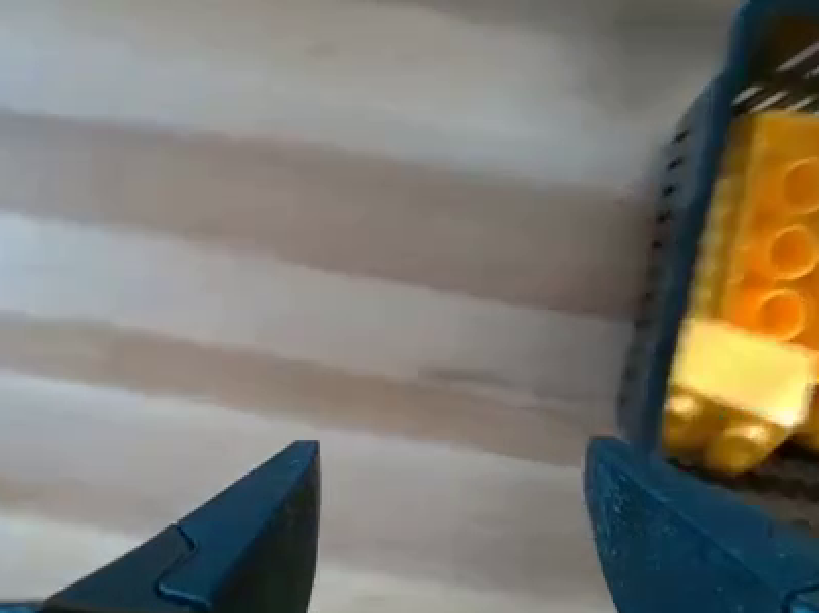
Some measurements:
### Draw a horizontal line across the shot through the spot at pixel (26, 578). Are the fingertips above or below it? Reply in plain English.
In the shot, the fingertips are above the spot at pixel (26, 578).

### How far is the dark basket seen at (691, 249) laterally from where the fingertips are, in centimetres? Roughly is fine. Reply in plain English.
The sideways correction needed to align the end effector with the dark basket seen at (691, 249) is 5 centimetres to the right.

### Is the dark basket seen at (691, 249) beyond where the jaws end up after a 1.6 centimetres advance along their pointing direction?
yep

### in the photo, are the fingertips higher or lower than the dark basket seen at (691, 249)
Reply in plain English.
In the photo, the fingertips appear lower than the dark basket seen at (691, 249).

